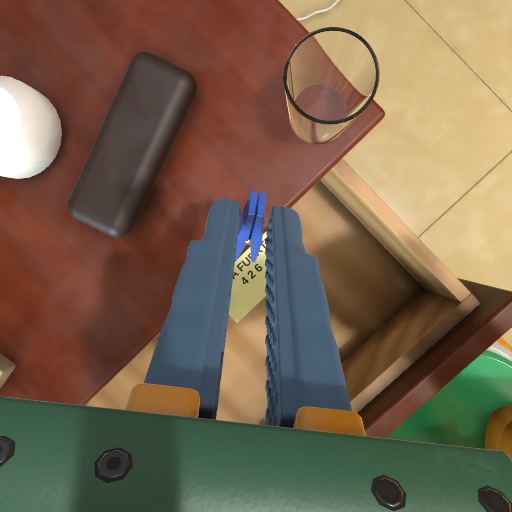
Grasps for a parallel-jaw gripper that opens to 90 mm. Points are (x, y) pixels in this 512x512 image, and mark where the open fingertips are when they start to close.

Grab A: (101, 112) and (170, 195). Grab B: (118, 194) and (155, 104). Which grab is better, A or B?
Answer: A

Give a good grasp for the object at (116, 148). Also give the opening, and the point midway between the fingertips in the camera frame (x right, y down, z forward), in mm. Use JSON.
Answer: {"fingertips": [[94, 128], [179, 170]], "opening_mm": 71, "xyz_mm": [-87, -78, 302]}

